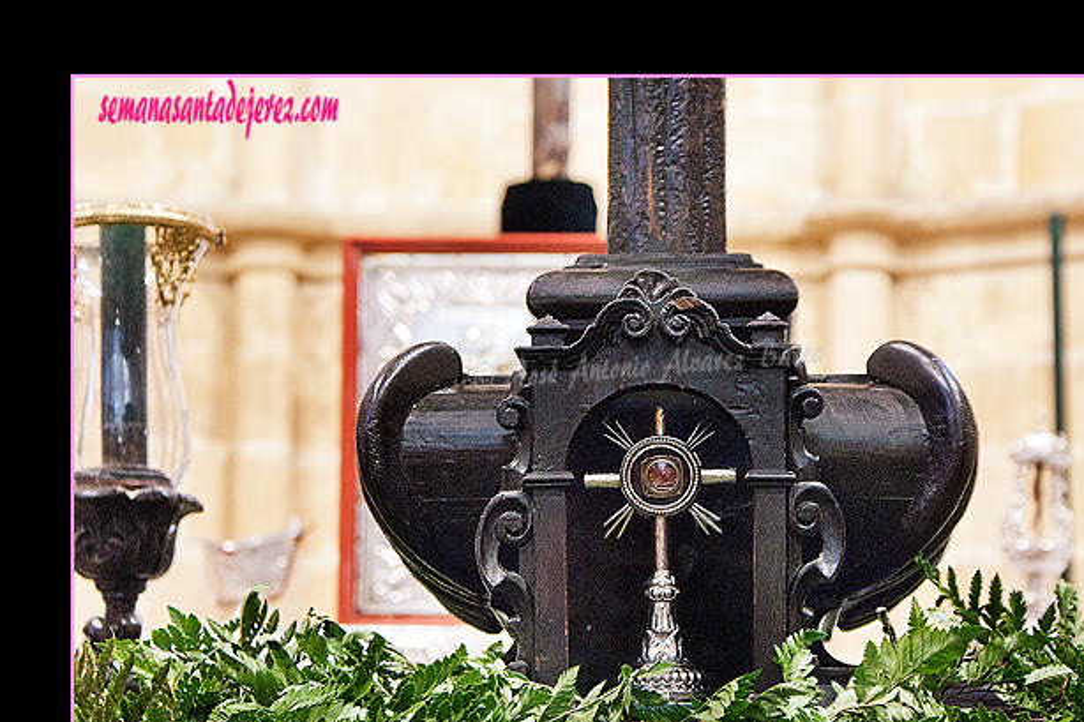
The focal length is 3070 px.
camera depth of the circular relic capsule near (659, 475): 10.1 feet
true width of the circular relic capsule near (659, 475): 0.3 feet
